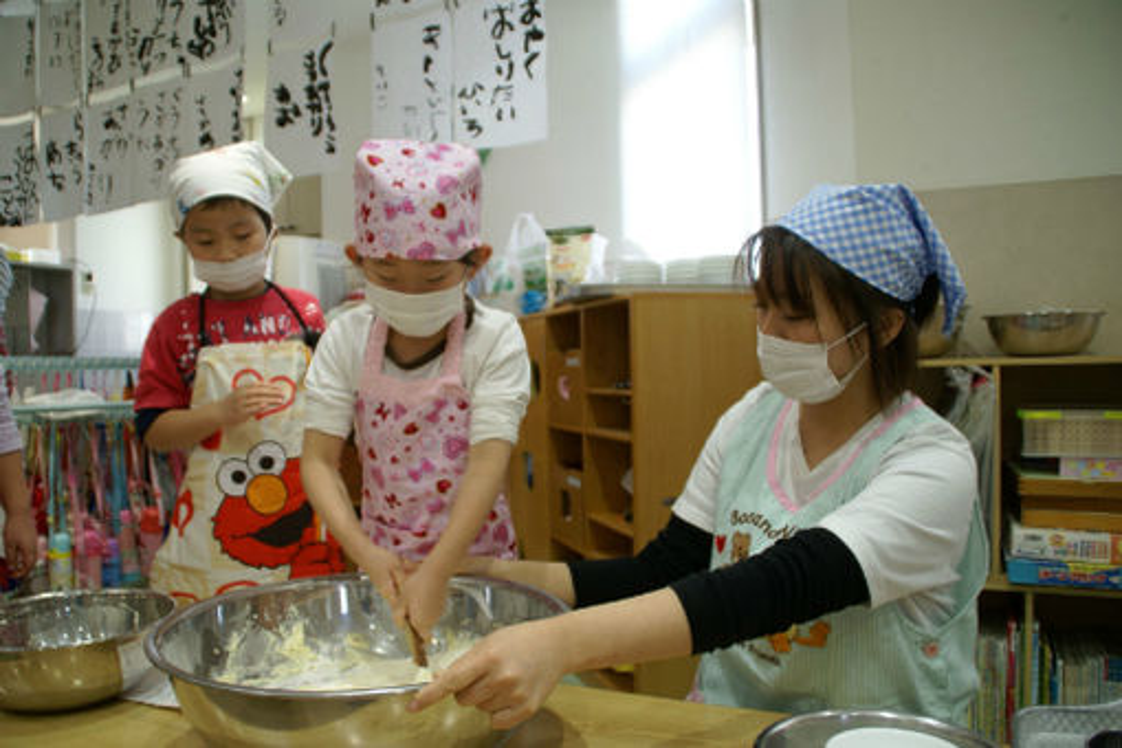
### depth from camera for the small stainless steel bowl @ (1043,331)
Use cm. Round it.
approx. 181cm

